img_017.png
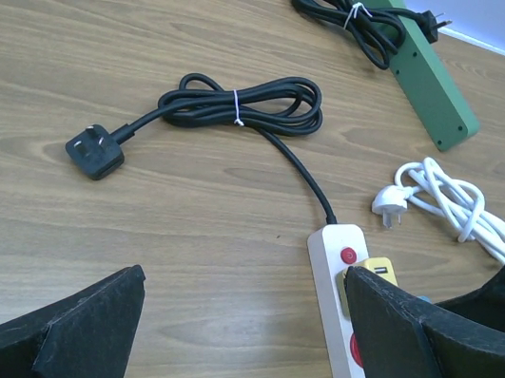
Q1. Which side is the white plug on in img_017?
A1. right

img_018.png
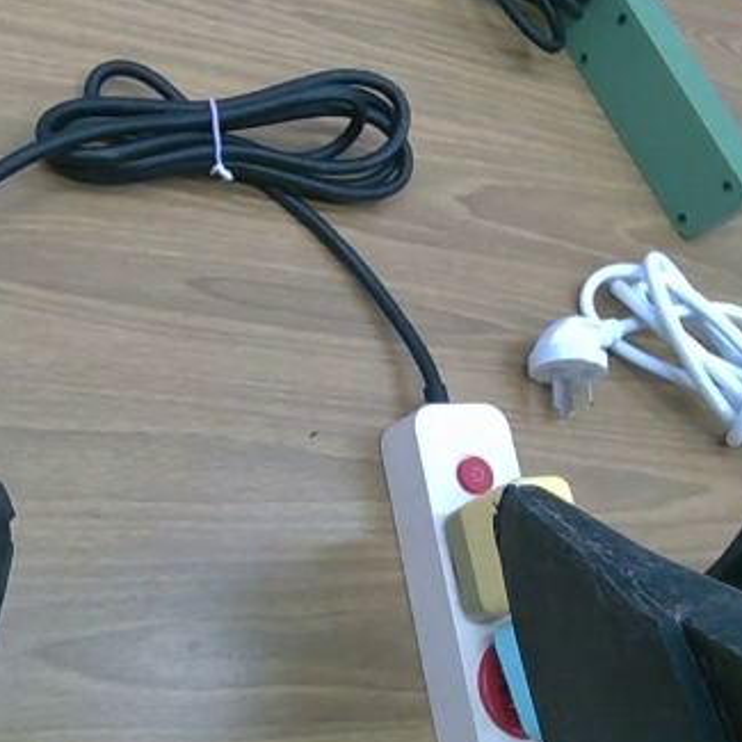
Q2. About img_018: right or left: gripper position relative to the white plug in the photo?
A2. left

